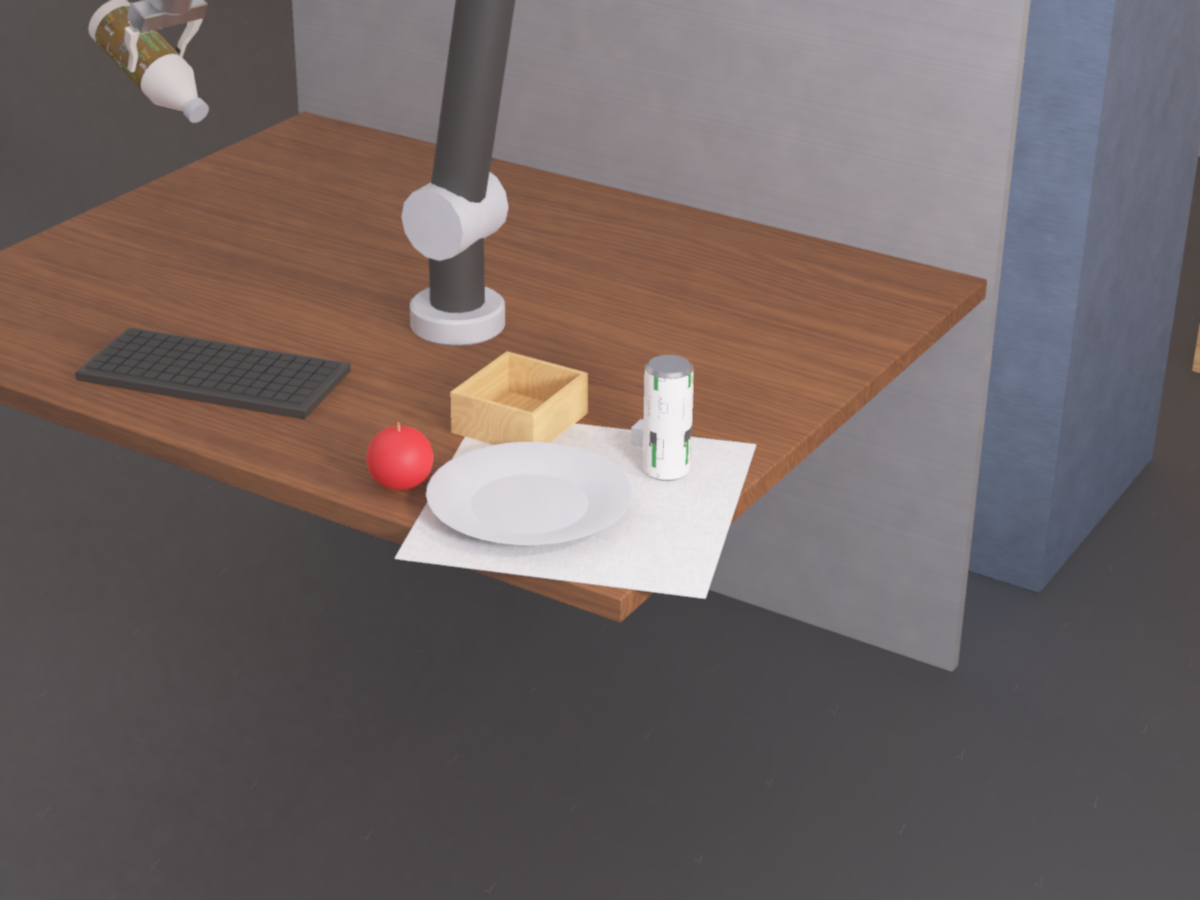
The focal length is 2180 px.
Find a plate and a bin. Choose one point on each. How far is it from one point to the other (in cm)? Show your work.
Plate: pixel (529, 493), depth ≈ 238.0 cm
Bin: pixel (519, 401), depth ≈ 257.1 cm
Difference across the image ≈ 10.6 cm
Depth difference = 257.1 - 238.0 = 19.1 cm
Distance = sqrt(difference across the image^2 + depth difference^2) = sqrt(10.6^2 + 19.1^2) = 21.8 cm
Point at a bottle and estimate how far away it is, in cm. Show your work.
Position in the image: (152, 63)
Edges: (133, 80), (169, 45)
Span in the image = sqrt((169 - 133)^2 + (80 - 45)^2) = 50 px
True span ≈ 6.5 cm
Depth = focal length * true span / span in the image = 2180 * 6.5 / 50 = 283.4 cm
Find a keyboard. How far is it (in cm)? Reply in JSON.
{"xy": [215, 372], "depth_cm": 259.9}
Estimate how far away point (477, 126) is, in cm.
257.8
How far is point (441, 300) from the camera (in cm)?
270.5
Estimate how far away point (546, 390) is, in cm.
256.3
